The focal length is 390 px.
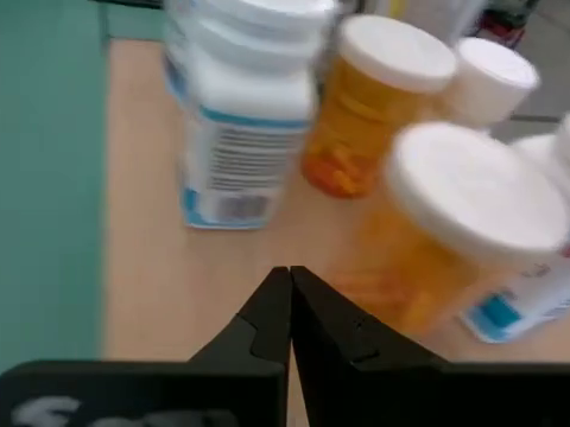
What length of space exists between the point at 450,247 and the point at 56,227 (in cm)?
29.9

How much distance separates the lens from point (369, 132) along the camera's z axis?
0.514 ft

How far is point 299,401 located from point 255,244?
0.194 ft

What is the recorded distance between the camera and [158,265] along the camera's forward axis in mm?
133

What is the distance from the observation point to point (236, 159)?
0.126 meters

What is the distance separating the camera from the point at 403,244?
101 mm

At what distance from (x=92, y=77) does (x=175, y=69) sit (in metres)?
0.310

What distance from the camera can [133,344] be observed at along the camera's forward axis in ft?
0.372

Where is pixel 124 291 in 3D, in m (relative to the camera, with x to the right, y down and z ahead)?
(-0.054, 0.026, 0.123)

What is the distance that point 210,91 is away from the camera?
10.7 centimetres

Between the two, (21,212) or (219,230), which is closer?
(219,230)

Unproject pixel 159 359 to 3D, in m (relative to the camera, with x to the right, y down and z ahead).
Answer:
(-0.039, 0.045, 0.115)

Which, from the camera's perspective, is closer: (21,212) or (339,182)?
(339,182)

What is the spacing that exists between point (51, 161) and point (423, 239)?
344 millimetres

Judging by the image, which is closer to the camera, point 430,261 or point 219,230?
point 430,261

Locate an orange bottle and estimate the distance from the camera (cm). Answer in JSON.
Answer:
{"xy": [451, 225], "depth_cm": 8.9}

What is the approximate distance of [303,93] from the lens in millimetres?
115

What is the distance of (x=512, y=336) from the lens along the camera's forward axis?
0.148 m
